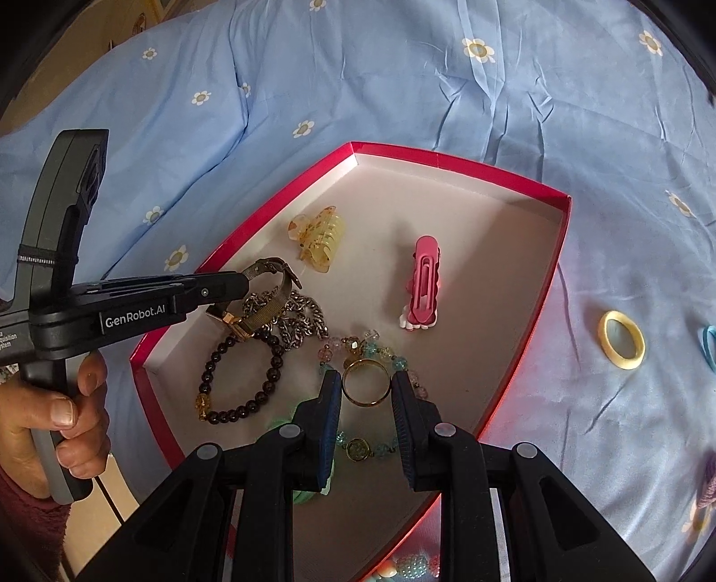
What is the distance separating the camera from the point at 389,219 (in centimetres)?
20.3

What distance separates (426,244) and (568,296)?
0.324 ft

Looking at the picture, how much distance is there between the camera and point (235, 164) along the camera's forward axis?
0.45 m

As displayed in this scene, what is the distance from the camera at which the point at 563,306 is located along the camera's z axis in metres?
0.14

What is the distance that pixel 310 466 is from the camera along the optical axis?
0.07 meters

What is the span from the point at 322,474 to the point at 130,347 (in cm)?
32.3

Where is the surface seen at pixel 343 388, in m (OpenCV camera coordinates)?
(-0.010, 0.042, 0.137)

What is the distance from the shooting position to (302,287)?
18.4 cm

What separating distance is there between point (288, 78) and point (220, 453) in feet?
2.07

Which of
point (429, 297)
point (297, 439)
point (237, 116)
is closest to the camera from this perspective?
point (297, 439)

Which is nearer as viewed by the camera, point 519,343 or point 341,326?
point 519,343

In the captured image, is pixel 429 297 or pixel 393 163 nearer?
pixel 429 297

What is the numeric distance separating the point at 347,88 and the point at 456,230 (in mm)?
373

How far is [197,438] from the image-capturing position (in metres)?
0.14

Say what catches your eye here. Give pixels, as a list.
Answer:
- yellow hair tie [622, 340]
- black bead bracelet [244, 381]
- silver chain [300, 316]
- purple bow tie [709, 484]
- gold ring [366, 384]
- blue hair tie [709, 343]

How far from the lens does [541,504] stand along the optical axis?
4.1 centimetres

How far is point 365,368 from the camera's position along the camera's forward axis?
0.463 ft

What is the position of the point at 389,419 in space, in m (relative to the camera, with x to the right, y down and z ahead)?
(0.012, 0.054, 0.124)
